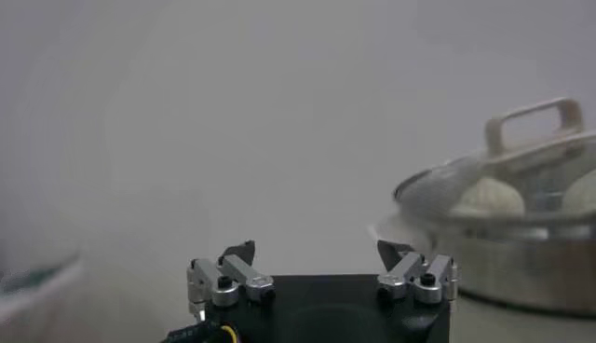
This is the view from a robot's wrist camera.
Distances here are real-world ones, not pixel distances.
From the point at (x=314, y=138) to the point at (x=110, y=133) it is 39.3 centimeters.
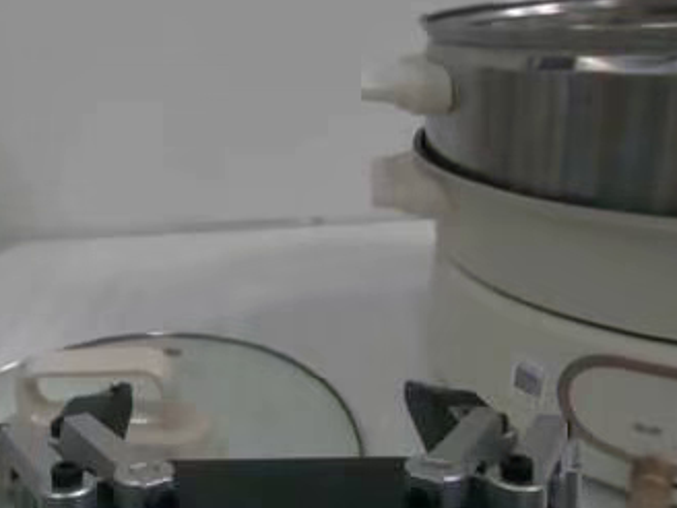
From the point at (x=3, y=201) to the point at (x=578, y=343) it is 61.0 centimeters.
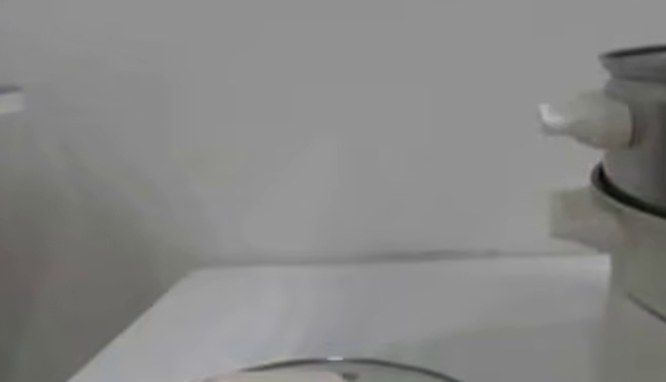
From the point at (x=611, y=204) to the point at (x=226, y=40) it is 47.3 centimeters.
